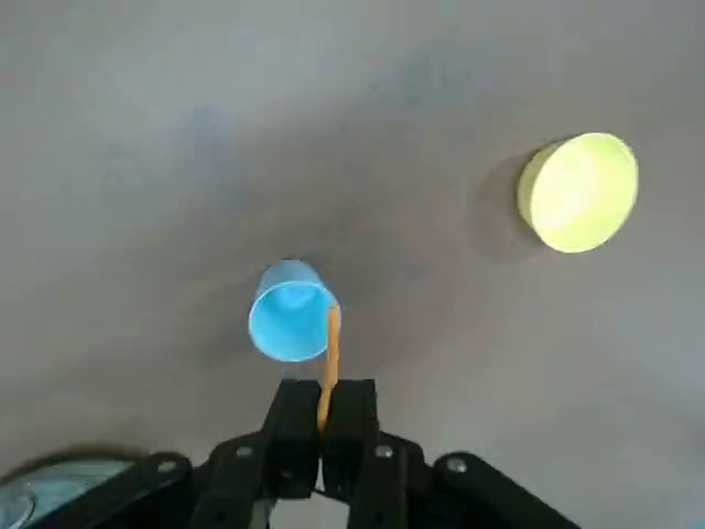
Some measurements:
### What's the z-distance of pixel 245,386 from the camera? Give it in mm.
about 464 millimeters

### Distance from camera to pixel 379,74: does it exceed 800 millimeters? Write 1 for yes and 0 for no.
0

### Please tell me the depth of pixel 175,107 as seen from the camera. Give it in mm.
about 358 millimeters

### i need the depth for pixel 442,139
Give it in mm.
about 416 millimeters

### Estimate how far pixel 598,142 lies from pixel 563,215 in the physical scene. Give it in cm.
about 8.4 centimeters

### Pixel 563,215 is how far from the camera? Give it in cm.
about 46.7 centimeters

